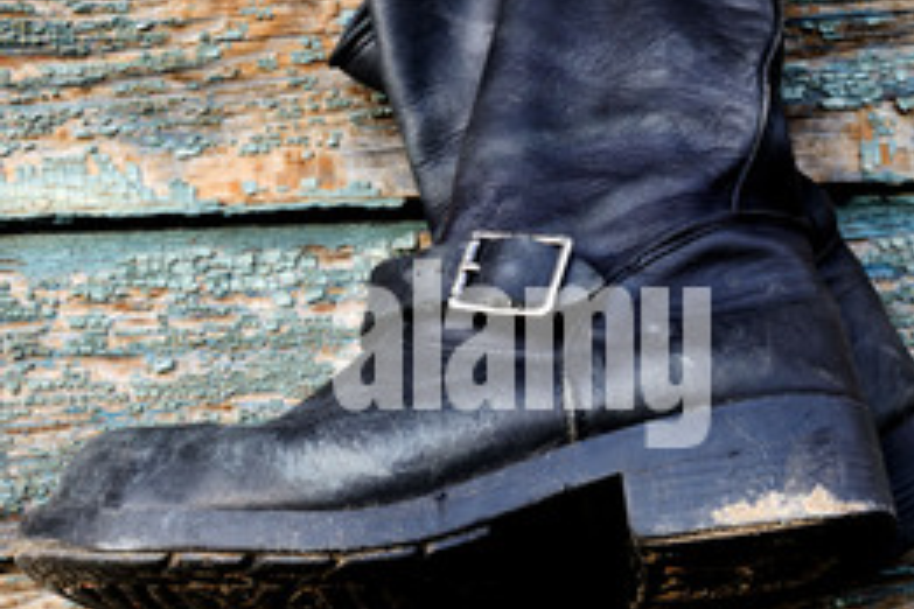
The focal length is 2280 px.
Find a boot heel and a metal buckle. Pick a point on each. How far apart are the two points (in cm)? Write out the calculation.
Boot heel: pixel (758, 498), depth ≈ 74.5 cm
Metal buckle: pixel (478, 267), depth ≈ 78.9 cm
Offset in the image plane ≈ 12.1 cm
Depth offset = 78.9 - 74.5 = 4.4 cm
Straight-line distance = √(offset in the image plane² + depth offset²) = √(12.1² + 4.4²) = 12.9 cm
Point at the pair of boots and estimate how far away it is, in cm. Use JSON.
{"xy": [544, 327], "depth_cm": 77.9}
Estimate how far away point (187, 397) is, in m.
0.912
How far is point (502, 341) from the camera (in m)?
0.781
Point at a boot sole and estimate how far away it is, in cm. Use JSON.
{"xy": [506, 537], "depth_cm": 75.8}
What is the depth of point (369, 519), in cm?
75.8
